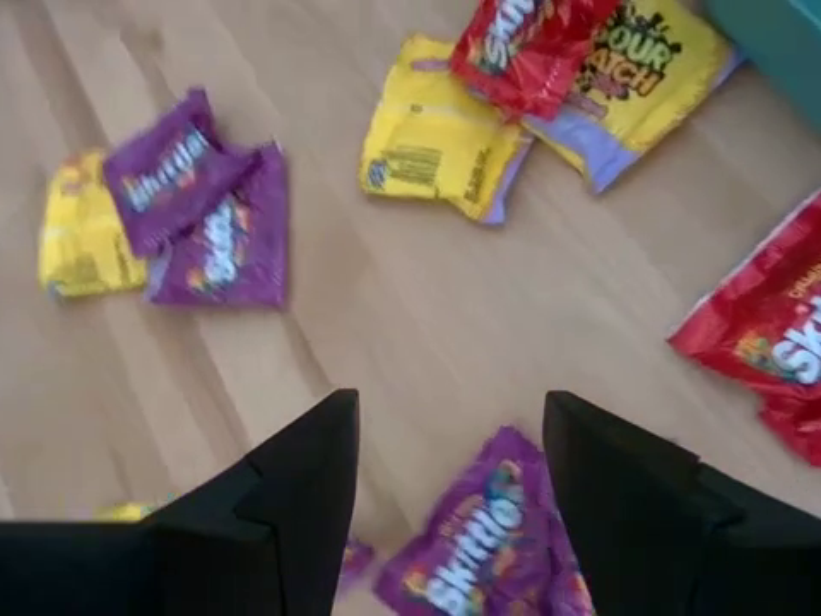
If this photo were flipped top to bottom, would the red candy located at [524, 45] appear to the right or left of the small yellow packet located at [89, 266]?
right
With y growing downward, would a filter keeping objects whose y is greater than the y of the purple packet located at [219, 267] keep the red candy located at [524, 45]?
no
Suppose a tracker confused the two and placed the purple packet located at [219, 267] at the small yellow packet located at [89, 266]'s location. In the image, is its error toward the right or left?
left
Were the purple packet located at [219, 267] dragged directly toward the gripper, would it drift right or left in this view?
right
